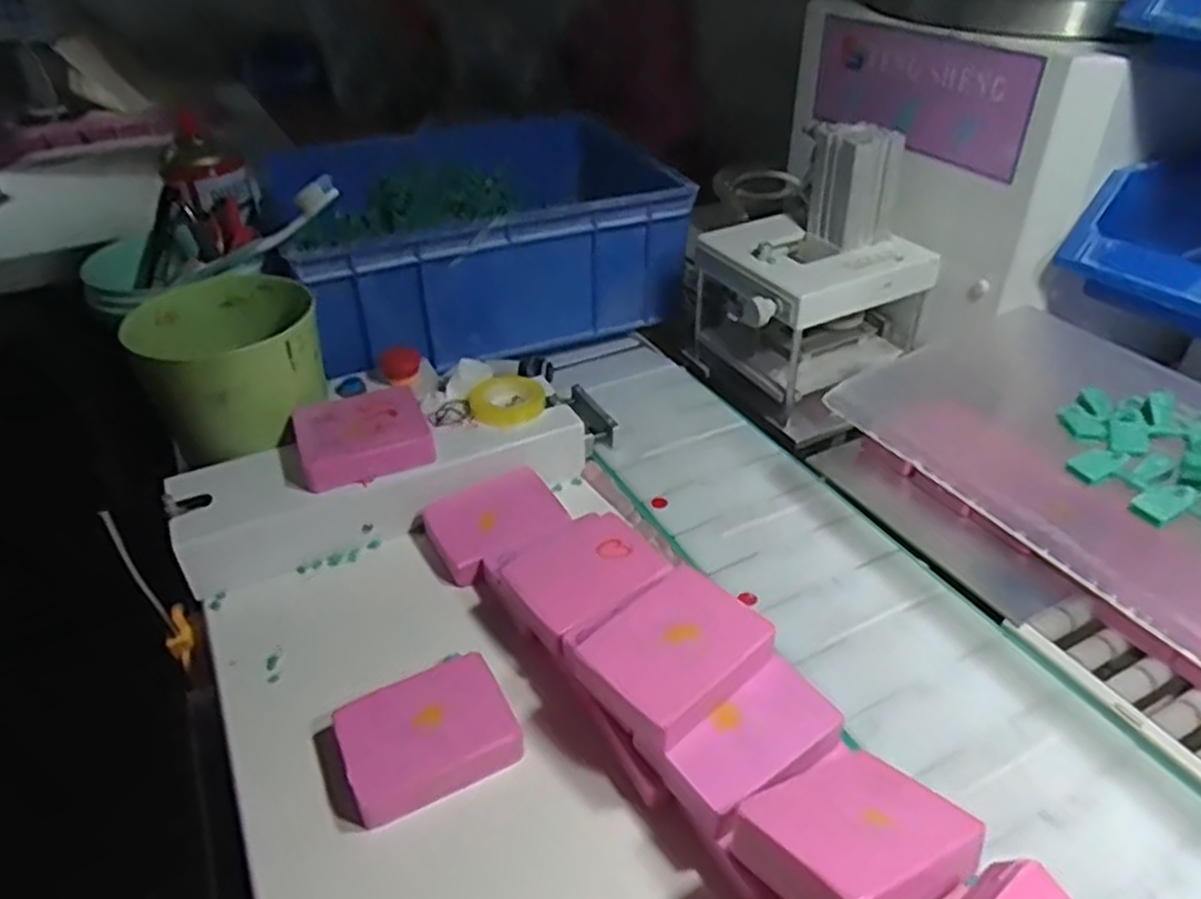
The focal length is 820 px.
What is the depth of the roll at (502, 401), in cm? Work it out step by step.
Opposite edges: (467, 401), (546, 401)
Physical size ~ 5.3 cm
Apparent size = 546 - 467 = 79 px
Distance = focal length * physical size / apparent size = 820 * 5.3 / 79 = 55.0 cm
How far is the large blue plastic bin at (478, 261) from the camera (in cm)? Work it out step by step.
Opposite edges: (269, 261), (691, 217)
Physical size ~ 39.1 cm
Apparent size = sqrt((691 - 269)**2 + (261 - 217)**2) = 424 px
Distance = focal length * physical size / apparent size = 820 * 39.1 / 424 = 75.6 cm
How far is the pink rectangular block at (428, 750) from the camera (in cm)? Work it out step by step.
Opposite edges: (345, 775), (507, 700)
Physical size ~ 8.5 cm
Apparent size = sqrt((507 - 345)**2 + (775 - 700)**2) = 179 px
Distance = focal length * physical size / apparent size = 820 * 8.5 / 179 = 38.9 cm
